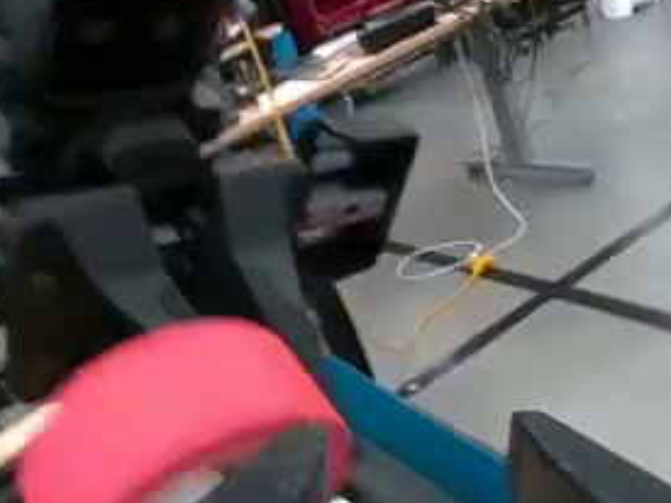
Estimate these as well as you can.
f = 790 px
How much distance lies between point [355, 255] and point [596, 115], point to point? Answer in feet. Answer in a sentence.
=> Measured point to point, point [355, 255] and point [596, 115] are 11.8 feet apart.
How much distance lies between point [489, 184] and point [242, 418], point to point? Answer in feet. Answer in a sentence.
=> Measured point to point, point [489, 184] and point [242, 418] are 10.9 feet apart.
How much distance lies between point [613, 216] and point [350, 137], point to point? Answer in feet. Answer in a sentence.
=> Measured point to point, point [613, 216] and point [350, 137] are 8.5 feet apart.
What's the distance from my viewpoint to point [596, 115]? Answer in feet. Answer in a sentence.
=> Point [596, 115] lies at roughly 11.8 feet from the camera.
